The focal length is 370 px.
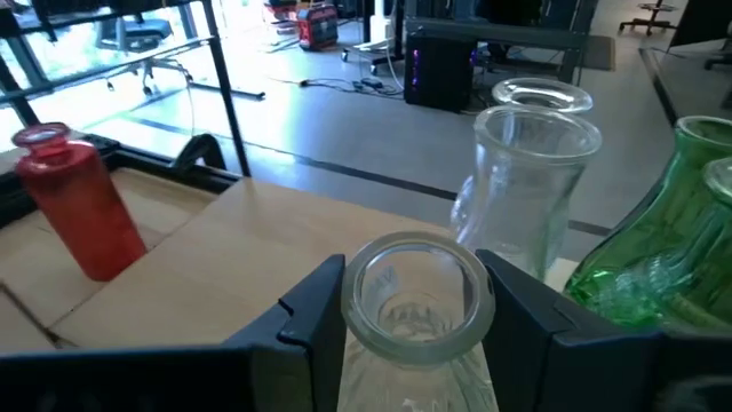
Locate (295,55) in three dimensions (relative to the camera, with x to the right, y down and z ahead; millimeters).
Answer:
(-842, -1628, 4004)

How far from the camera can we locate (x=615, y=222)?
1.752m

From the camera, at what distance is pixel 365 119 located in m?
2.702

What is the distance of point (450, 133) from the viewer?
2524 mm

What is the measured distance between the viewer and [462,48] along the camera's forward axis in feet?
8.553

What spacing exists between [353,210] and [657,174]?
2.404 metres

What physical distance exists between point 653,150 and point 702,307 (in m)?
2.755

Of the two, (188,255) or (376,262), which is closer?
(376,262)

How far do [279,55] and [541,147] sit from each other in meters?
4.282

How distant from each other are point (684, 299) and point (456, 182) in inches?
75.42

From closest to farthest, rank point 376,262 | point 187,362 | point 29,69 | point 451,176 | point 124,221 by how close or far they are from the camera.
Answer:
point 187,362 → point 376,262 → point 124,221 → point 451,176 → point 29,69

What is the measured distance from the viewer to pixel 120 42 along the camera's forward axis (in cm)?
287.4

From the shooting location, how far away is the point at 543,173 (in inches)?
5.55

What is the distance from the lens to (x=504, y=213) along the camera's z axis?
16.6 cm

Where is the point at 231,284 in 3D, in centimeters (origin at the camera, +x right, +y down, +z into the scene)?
(-10.2, 5.6, 26.6)

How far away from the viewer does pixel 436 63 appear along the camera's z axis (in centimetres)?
274.0

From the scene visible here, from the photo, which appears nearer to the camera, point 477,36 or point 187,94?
point 477,36
